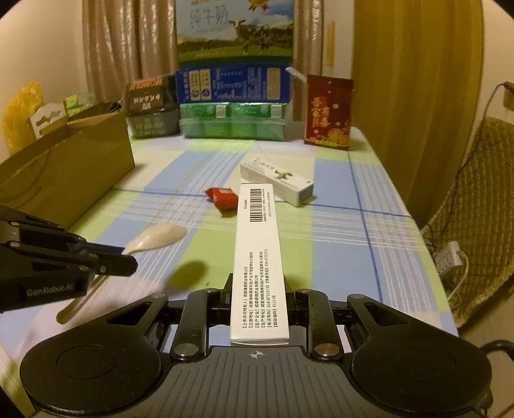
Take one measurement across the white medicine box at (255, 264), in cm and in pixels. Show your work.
Actual span ≈ 2.2 cm
Opposite edges: (234, 264), (282, 264)
Span in the image = 282 - 234 = 48 px
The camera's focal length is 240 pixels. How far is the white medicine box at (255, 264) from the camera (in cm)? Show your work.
Distance = focal length * actual span / span in the image = 240 * 2.2 / 48 = 11.0 cm
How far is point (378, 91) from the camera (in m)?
0.58
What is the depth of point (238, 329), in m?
0.08
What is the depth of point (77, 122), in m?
0.41
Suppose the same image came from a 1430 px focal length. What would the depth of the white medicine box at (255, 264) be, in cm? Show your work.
Distance = focal length * actual span / span in the image = 1430 * 2.2 / 48 = 65.5 cm
